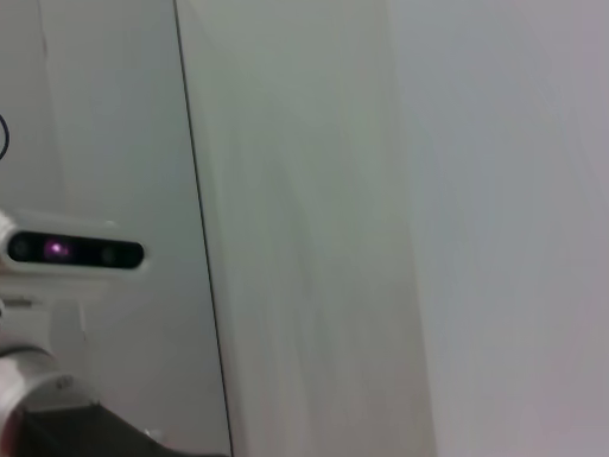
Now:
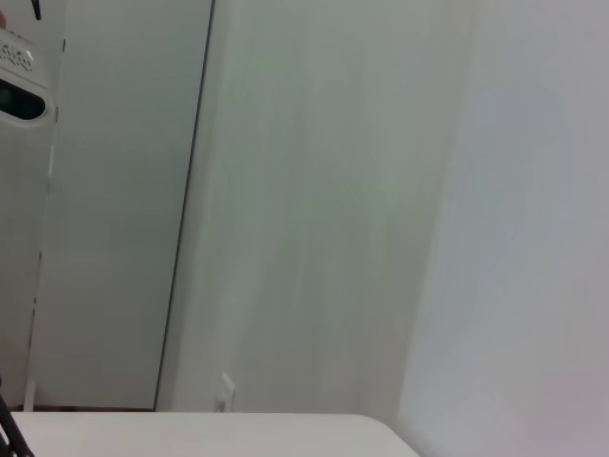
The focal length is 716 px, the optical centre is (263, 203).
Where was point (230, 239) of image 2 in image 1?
[264, 348]
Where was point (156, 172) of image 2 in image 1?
[182, 303]
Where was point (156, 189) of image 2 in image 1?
[186, 318]
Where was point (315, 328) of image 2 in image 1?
[357, 417]
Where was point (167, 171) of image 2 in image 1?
[193, 298]
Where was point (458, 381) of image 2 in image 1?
[480, 444]
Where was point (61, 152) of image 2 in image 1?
[92, 309]
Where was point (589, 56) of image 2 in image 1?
[490, 137]
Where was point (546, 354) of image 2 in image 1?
[538, 403]
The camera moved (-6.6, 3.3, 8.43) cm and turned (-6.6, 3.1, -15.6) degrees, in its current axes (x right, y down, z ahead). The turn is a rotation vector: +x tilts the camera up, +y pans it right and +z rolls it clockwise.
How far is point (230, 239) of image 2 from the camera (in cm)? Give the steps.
In image 1: (264, 348)
Lens distortion: small
With the camera's turn undone = (264, 348) rotated by (6.6, -3.1, 15.6) degrees = (198, 255)
Disparity in x = 198 - 230 = -32 px
Pixels from centre = 198 - 263 = -65 px
Depth = (focal length * move right - pixels from centre * move ahead) / disparity = (716 * (-6.6) - (-65) * 8.43) / (-32) = (-4725.6 - (-547.95)) / (-32) = -4177.65 / (-32) = 130.6 cm
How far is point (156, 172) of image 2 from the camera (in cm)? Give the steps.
In image 1: (182, 303)
Lens distortion: small
With the camera's turn undone = (182, 303) rotated by (6.6, -3.1, 15.6) degrees = (131, 191)
Disparity in x = 131 - 156 = -25 px
Pixels from centre = 131 - 263 = -132 px
Depth = (focal length * move right - pixels from centre * move ahead) / disparity = (716 * (-6.6) - (-132) * 8.43) / (-25) = (-4725.6 - (-1112.76)) / (-25) = -3612.84 / (-25) = 144.5 cm
